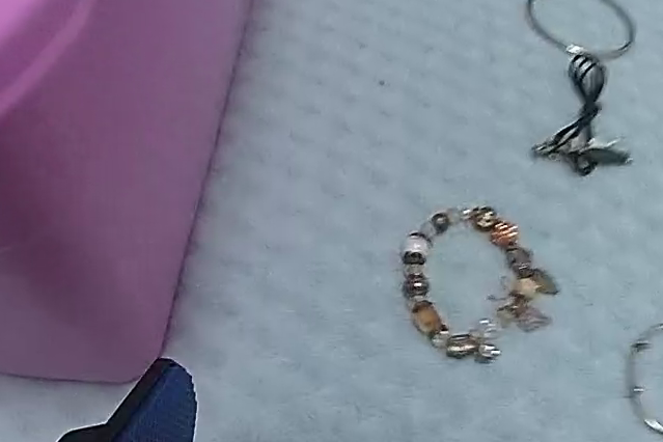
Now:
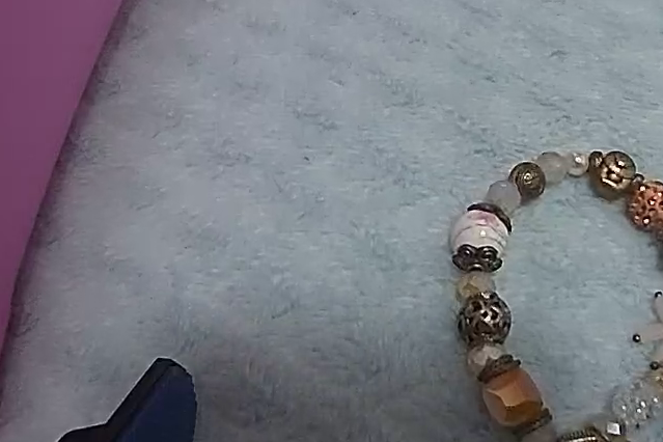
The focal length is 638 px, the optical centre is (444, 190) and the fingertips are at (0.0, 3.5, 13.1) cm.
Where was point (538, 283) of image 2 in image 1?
[443, 270]
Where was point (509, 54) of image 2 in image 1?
[435, 155]
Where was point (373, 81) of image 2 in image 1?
[361, 170]
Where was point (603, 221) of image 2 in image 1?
[478, 241]
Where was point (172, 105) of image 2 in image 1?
[252, 182]
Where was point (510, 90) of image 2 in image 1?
[434, 175]
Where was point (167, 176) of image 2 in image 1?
[253, 219]
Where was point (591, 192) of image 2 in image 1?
[473, 227]
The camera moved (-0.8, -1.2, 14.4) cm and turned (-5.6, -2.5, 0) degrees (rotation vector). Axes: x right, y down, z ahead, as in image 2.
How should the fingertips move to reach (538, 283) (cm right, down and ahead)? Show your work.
In image 1: (443, 270)
Lens distortion: small
Corrected for the turn = (443, 270) rotated by (5.6, 2.5, 0) degrees = (471, 207)
Shift in y = 207 - 283 = -76 px
Pixels from centre = 207 - 190 = 17 px
Depth = (focal length · move down - pixels from centre · move ahead) / shift = (638 · (-1.2) - 17 · 14.4) / (-76) = (-765.6 - 244.8) / (-76) = -1010.4 / (-76) = 13.3 cm
Right of the camera = (x - centre x) · depth / focal length = (538 - 444) · 13.3 / 638 = 2.0 cm
Down from the camera = (y - centre y) · depth / focal length = (283 - 190) · 13.3 / 638 = 1.9 cm
Offset = (right, down, depth) - fingertips = (2.0, 1.9, 13.3) - (0.0, 3.5, 13.1) = (2.0, -1.6, 0.2) cm
Between the fingers? maybe
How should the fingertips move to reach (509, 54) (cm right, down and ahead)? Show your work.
In image 1: (435, 155)
Lens distortion: small
Corrected for the turn = (435, 155) rotated by (5.6, 2.5, 0) degrees = (463, 92)
Shift in x = 463 - 509 = -46 px
Pixels from centre = 463 - 444 = 19 px
Depth = (focal length · move right - pixels from centre · move ahead) / shift = (638 · (-0.8) - 19 · 14.4) / (-46) = (-510.4 - 273.6) / (-46) = -784 / (-46) = 17.0 cm
Right of the camera = (x - centre x) · depth / focal length = (509 - 444) · 17.0 / 638 = 1.7 cm
Down from the camera = (y - centre y) · depth / focal length = (54 - 190) · 17.0 / 638 = -3.6 cm
Offset = (right, down, depth) - fingertips = (1.7, -3.6, 17.0) - (0.0, 3.5, 13.1) = (1.7, -7.1, 3.9) cm
Between the fingers? no
